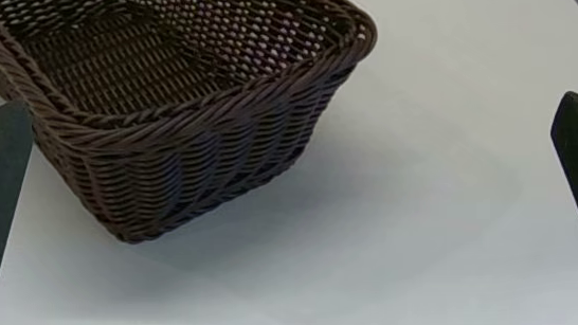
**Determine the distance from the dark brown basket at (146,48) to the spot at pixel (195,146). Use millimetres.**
202 millimetres

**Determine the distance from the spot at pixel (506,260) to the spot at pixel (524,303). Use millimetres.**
28 millimetres

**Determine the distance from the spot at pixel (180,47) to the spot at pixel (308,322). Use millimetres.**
248 millimetres

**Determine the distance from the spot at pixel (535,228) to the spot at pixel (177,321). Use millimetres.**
198 millimetres

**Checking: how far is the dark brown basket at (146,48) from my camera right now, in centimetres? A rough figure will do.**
49 centimetres

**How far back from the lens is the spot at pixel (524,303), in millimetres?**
342 millimetres

